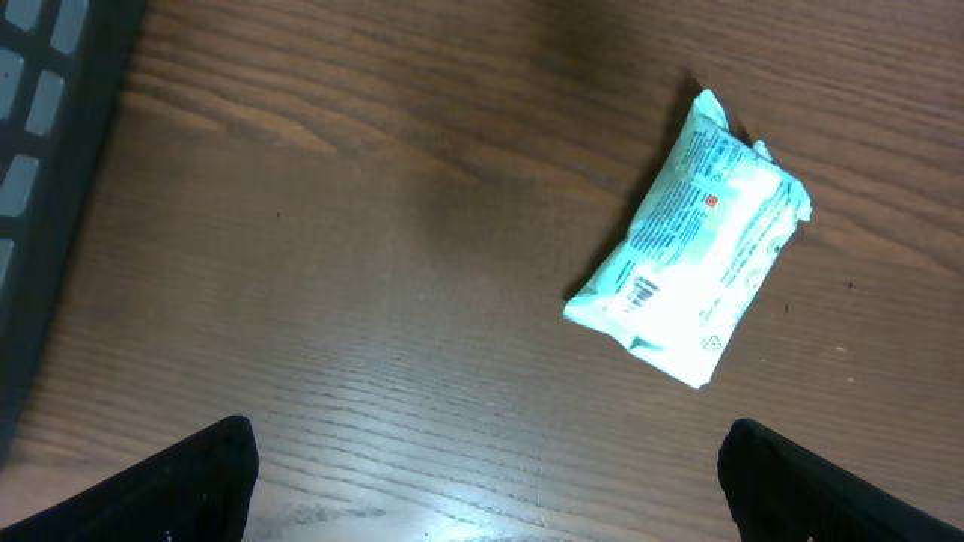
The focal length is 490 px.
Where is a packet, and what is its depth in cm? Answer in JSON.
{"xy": [665, 298], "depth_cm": 24.0}
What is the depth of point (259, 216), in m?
0.258
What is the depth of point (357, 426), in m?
0.260
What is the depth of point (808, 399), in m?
0.270
